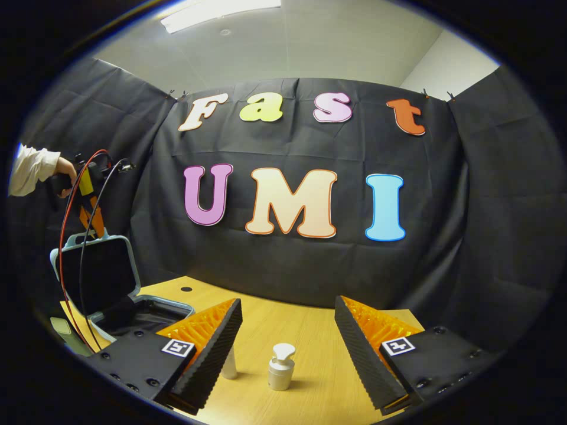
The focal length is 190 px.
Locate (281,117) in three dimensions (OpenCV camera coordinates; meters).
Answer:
(-0.015, -0.546, 0.849)

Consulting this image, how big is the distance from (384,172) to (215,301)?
0.937 m

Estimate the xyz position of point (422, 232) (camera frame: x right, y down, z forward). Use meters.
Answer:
(0.571, 0.088, 0.625)

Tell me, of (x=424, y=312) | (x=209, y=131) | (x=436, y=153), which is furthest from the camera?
(x=209, y=131)

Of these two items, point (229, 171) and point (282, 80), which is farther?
point (282, 80)

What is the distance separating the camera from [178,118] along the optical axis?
0.951 meters

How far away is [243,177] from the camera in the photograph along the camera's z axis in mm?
808

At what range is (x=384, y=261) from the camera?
0.642 meters

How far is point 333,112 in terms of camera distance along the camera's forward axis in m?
0.814

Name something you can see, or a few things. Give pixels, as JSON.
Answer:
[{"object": "white pump bottle", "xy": [281, 366]}, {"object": "lid", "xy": [98, 271]}]

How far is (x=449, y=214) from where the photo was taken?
2.000ft

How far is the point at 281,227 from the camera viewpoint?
29.30 inches

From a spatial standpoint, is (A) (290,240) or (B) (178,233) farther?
(B) (178,233)

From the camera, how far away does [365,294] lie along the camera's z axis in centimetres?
64.7

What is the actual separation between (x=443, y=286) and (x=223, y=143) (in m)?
1.324

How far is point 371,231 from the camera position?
669mm

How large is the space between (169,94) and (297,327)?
1.787 meters

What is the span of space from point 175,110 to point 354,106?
1.147 metres
